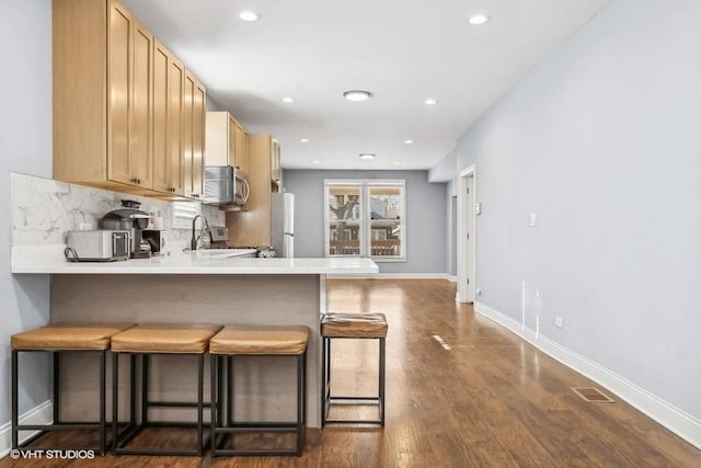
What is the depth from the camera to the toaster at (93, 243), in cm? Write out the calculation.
Edges: (65, 245), (130, 245)
Real size across the view: about 36.4 cm
Apparent size = 130 - 65 = 65 px
Focal length: about 490 px
Depth = focal length * real size / apparent size = 490 * 36.4 / 65 = 274.4 cm
